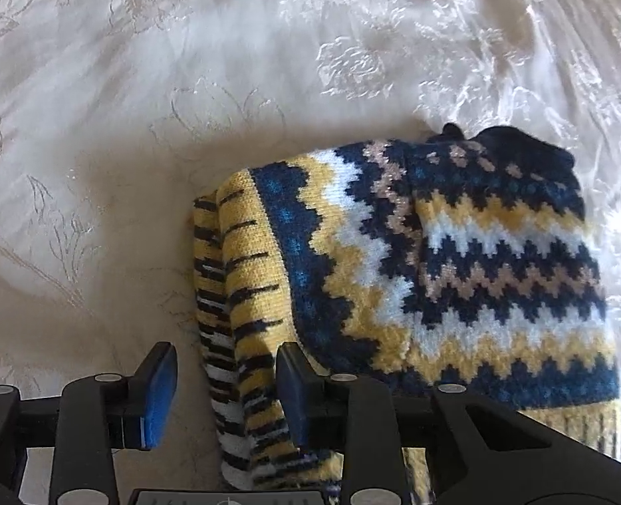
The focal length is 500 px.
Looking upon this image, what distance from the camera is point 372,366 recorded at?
18.0cm

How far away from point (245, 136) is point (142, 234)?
67 millimetres

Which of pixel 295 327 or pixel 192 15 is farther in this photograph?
pixel 192 15

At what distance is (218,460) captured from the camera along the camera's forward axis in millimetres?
161

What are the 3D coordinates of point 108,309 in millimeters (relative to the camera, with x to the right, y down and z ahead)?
(-70, 20, 164)

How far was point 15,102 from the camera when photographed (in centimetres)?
17.3

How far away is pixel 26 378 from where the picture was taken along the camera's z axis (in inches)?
5.63

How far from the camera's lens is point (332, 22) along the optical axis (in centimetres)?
27.4

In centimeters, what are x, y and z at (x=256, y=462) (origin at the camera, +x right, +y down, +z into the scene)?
(-1.6, 7.0, 15.5)

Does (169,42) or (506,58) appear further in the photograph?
(506,58)

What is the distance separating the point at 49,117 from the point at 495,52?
31.7 cm

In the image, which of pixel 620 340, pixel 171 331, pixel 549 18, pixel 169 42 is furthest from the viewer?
pixel 549 18

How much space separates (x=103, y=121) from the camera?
189 mm

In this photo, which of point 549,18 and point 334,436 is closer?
point 334,436

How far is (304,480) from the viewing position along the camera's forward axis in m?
0.138

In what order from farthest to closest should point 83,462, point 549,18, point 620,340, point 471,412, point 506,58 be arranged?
point 549,18 > point 506,58 > point 620,340 > point 471,412 > point 83,462

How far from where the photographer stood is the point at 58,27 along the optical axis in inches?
7.65

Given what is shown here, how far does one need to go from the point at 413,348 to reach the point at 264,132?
4.49 inches

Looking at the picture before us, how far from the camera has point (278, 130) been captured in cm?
22.4

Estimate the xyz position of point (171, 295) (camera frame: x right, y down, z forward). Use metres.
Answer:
(-0.050, 0.016, 0.175)

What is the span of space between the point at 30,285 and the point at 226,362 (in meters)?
0.076

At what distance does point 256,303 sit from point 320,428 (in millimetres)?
76

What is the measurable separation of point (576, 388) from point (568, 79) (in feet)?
0.993
